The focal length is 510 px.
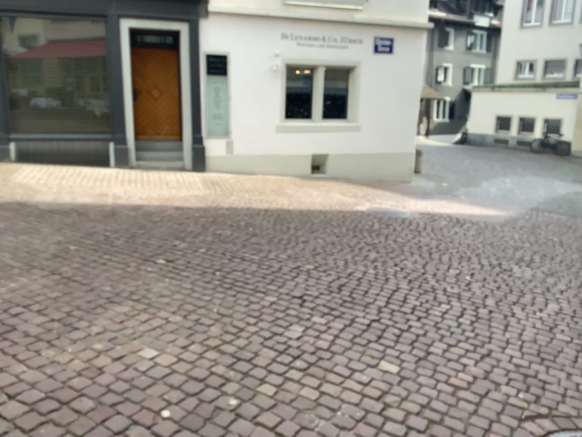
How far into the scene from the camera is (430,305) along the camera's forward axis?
4064mm

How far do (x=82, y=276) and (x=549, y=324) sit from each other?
140 inches

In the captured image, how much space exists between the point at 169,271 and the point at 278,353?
1.58m

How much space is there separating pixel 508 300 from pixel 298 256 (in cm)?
191

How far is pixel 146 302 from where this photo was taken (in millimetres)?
3432

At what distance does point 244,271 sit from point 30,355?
204cm

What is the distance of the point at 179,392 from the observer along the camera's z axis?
2.41 m

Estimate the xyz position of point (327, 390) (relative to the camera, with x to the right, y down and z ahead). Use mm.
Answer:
(184, 874, 2598)

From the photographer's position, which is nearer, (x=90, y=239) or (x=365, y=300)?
(x=365, y=300)

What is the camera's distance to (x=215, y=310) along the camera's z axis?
3438mm

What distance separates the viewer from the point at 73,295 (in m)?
3.42

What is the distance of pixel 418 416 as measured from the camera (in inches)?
97.3

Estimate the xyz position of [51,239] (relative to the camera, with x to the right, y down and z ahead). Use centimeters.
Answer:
(-229, 20, 481)

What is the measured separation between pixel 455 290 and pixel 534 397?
1.76 metres

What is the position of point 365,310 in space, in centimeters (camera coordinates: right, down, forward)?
(56, 68, 378)

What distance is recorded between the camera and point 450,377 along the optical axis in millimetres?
2900

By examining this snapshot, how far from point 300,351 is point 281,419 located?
2.31 feet

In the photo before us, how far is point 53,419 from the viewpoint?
2.10m

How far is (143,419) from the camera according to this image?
7.15ft
